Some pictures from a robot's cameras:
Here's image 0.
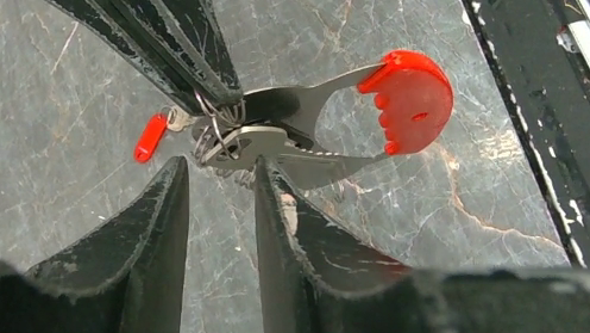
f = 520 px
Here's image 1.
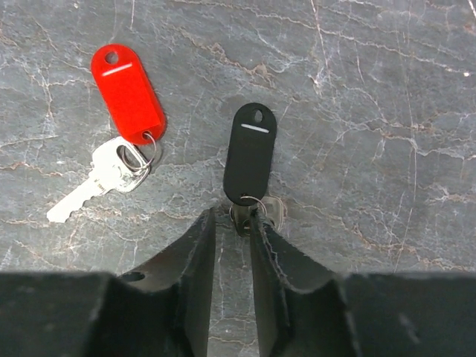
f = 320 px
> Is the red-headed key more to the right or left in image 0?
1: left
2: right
2: right
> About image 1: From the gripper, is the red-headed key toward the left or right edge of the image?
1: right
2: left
2: left
